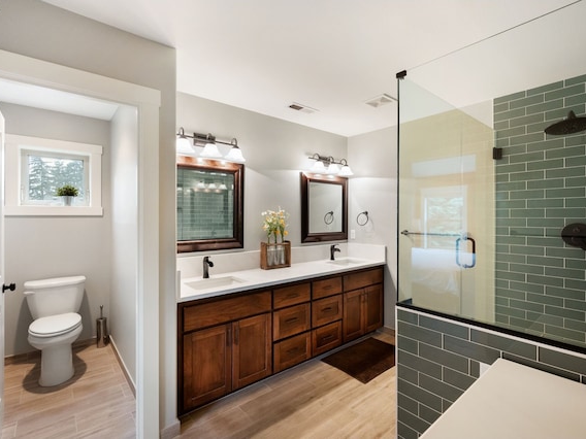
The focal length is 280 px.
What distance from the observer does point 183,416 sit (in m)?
1.95

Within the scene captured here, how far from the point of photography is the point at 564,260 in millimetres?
1703

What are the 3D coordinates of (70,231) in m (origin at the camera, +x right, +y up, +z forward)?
(-2.38, -0.13, 2.90)

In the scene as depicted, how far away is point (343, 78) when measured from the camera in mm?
2295

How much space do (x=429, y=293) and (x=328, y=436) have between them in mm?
1143

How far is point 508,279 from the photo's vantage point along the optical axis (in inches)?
74.9

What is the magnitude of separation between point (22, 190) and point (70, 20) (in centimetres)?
215

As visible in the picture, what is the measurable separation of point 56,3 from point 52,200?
2198 millimetres

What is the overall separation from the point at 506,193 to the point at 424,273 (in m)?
0.73

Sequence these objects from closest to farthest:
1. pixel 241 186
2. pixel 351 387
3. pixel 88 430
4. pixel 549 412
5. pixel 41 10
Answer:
1. pixel 549 412
2. pixel 41 10
3. pixel 88 430
4. pixel 351 387
5. pixel 241 186

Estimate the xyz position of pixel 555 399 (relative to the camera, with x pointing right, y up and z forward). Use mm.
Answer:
(875, -602, 972)

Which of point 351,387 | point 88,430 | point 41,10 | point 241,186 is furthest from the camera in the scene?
point 241,186

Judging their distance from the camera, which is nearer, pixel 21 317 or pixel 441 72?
pixel 441 72

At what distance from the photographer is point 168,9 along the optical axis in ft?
4.86

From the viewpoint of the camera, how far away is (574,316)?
1563 millimetres

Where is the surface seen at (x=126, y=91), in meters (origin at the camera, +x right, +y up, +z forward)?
(-0.99, 0.76, 1.63)

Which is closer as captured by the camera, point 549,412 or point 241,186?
point 549,412

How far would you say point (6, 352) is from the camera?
8.56ft

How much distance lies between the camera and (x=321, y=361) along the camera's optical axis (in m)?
2.78

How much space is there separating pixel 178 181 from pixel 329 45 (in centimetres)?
164

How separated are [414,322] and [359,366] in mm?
1401

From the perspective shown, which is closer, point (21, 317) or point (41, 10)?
point (41, 10)

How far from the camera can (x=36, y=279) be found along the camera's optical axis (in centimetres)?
271
